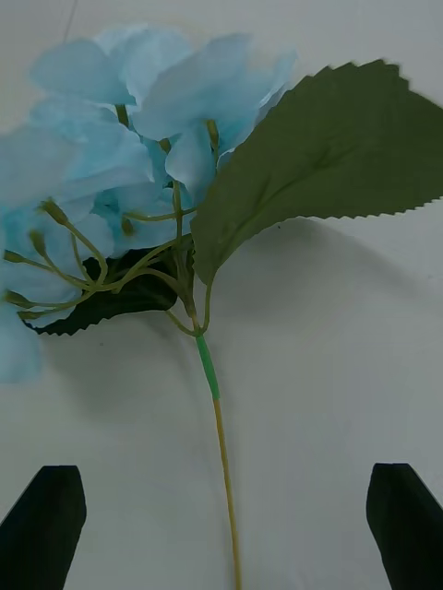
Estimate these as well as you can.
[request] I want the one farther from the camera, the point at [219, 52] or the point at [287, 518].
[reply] The point at [287, 518].
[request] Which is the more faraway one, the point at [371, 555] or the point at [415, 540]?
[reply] The point at [371, 555].
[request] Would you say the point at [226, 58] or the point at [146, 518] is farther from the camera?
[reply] The point at [146, 518].
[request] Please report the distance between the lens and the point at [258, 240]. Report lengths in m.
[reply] ~0.182 m.
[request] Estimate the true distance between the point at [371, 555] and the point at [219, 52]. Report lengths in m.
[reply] ~0.223 m.
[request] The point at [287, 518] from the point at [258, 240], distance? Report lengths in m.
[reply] ~0.140 m.
